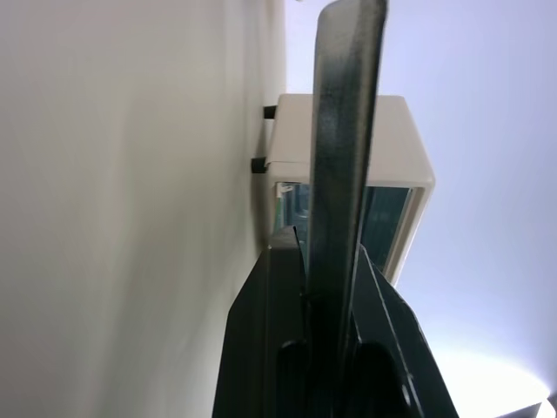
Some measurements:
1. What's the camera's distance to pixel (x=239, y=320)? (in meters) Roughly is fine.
0.06 meters.
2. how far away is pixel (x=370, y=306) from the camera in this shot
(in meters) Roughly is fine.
0.06 meters.
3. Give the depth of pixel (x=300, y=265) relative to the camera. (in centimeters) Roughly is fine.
7 centimeters.
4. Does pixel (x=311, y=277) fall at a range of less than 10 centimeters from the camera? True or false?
True.
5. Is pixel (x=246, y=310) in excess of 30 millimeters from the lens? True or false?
True.
